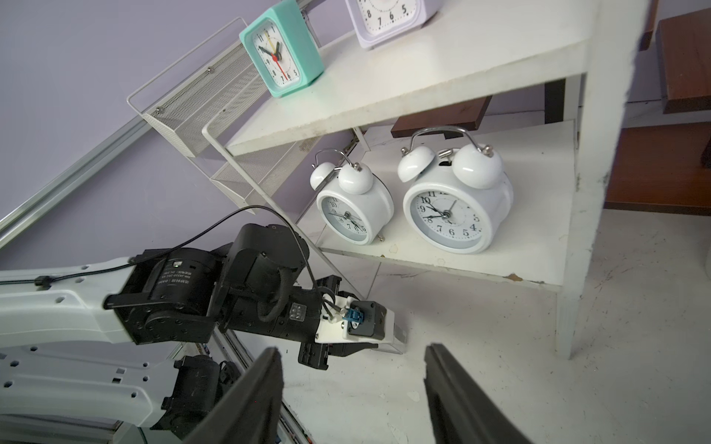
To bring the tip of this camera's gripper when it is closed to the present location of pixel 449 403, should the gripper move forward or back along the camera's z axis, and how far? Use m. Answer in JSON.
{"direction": "back", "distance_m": 0.029}

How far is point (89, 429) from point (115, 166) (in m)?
0.516

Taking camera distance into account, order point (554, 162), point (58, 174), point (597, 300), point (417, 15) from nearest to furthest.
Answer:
point (417, 15) → point (554, 162) → point (597, 300) → point (58, 174)

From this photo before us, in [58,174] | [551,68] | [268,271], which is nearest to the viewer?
[551,68]

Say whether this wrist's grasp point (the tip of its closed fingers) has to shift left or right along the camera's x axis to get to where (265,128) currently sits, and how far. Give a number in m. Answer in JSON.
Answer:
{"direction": "left", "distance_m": 0.079}

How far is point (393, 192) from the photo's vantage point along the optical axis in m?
0.355

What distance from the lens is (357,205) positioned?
10.15 inches

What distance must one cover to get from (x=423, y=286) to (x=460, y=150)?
0.943 ft

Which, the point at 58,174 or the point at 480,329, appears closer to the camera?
the point at 480,329

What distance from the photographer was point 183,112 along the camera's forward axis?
21.57 inches

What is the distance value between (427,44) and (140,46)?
618 mm

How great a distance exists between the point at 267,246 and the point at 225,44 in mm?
592

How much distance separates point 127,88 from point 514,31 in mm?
659

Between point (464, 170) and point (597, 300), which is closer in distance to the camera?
point (464, 170)

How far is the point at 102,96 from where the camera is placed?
468 millimetres

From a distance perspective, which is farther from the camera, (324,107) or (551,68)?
(324,107)

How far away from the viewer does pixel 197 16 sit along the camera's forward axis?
557 millimetres

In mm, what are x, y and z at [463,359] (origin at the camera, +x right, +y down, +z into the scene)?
(152, 179, 336)

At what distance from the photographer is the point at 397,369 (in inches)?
14.53

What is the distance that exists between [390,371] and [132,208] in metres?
0.594

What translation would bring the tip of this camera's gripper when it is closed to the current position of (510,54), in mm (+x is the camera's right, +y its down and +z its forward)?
(67, -115, 10)

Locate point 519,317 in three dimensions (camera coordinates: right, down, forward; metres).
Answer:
(0.226, 0.126, 0.335)

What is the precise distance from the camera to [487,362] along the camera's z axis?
1.056 feet

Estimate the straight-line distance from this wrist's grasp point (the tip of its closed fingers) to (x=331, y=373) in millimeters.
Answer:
372

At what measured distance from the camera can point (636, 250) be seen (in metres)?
0.317

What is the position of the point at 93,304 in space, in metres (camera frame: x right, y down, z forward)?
(-0.220, 0.070, 0.212)

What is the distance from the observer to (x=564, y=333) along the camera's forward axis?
24.1cm
